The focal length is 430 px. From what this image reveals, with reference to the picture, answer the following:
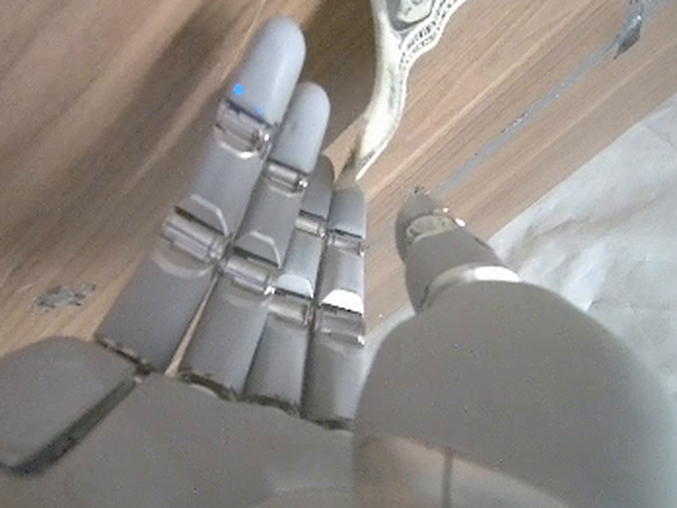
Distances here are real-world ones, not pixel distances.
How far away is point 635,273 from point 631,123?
156 mm

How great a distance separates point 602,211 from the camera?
525mm

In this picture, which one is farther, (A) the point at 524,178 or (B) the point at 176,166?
(A) the point at 524,178

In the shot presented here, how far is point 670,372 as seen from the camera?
1.473 feet

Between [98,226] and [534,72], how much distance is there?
26.1cm

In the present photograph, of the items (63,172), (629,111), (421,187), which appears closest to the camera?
(63,172)

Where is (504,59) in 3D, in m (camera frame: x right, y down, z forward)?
(0.087, -0.094, 0.252)

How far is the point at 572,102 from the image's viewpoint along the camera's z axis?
0.37 meters

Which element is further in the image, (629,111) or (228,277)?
(629,111)

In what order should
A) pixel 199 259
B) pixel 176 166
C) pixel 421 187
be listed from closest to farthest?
pixel 199 259, pixel 176 166, pixel 421 187

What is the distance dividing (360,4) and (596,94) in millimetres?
299

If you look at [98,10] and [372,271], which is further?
[372,271]

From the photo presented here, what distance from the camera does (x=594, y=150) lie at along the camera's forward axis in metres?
0.53

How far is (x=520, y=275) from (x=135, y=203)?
0.48 meters

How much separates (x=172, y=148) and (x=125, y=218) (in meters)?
0.03

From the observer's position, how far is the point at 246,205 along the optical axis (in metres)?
0.11

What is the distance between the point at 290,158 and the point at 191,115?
0.165 ft

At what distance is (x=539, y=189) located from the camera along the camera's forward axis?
52.5 centimetres

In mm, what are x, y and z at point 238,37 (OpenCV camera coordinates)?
(-32, -61, 140)

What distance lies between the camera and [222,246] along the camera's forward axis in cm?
10.4

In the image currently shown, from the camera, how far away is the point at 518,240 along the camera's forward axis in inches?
21.81

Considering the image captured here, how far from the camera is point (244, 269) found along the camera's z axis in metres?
0.11

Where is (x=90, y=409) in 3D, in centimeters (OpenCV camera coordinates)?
(-3.6, 2.1, 5.8)
